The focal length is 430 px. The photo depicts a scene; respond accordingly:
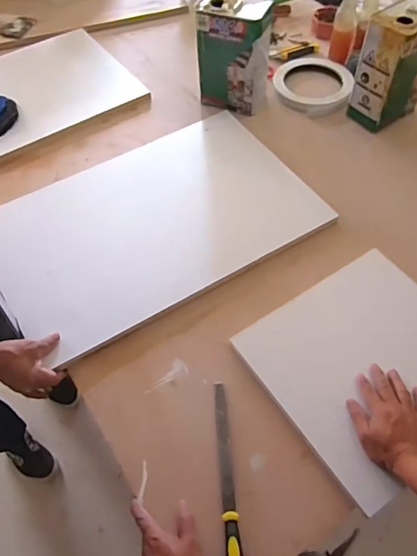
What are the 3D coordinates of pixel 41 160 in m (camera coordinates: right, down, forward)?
(-0.403, -0.280, 1.057)

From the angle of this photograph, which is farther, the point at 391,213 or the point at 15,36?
the point at 15,36

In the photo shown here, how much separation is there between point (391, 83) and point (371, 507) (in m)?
0.860

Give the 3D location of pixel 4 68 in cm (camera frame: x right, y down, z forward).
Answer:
(-57.3, -58.4, 124.8)

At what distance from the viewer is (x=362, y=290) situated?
784mm

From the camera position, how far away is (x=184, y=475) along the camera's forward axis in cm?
63.8

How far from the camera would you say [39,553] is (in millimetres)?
1244

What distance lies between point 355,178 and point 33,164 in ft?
2.553

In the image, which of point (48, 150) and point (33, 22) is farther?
point (33, 22)

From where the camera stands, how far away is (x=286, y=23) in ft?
4.501

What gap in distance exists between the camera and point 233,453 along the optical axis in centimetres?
65.3

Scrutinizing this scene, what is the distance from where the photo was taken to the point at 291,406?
67.9 cm

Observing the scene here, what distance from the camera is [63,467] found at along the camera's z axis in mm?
1370

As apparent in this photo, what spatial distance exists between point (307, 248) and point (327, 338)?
0.673ft

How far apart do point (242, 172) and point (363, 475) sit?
25.56 inches

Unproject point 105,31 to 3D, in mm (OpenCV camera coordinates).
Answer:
(-312, -746, 1359)

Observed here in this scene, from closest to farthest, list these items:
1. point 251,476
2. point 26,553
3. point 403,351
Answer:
point 251,476
point 403,351
point 26,553

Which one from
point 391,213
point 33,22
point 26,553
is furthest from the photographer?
point 33,22

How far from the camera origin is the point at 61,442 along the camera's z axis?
1.396m

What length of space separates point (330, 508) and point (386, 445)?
13.0 centimetres

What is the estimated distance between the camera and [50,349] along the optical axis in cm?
74.1

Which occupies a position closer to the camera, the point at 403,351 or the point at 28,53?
the point at 403,351

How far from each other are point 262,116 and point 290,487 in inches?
35.56
